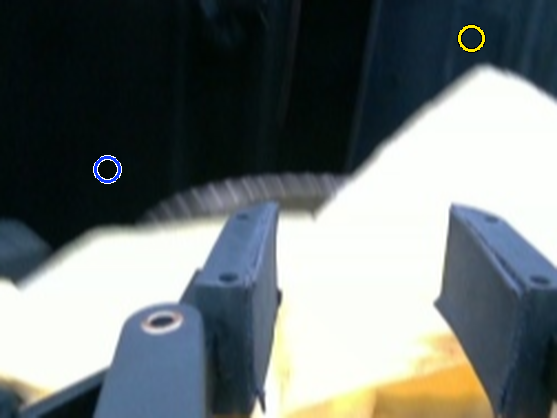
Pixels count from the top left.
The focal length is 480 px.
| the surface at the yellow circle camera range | 1.54 meters |
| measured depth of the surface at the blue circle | 1.34 meters |
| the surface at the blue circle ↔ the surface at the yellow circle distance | 1.21 meters |
